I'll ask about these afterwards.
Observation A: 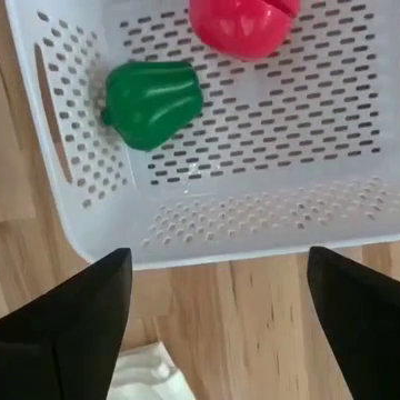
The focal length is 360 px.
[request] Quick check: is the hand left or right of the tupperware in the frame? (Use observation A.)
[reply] left
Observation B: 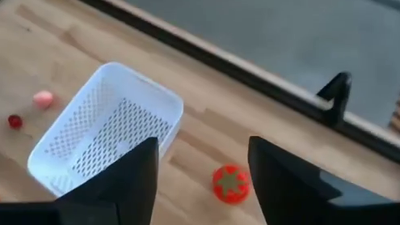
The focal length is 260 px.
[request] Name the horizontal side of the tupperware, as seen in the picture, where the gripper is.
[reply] right
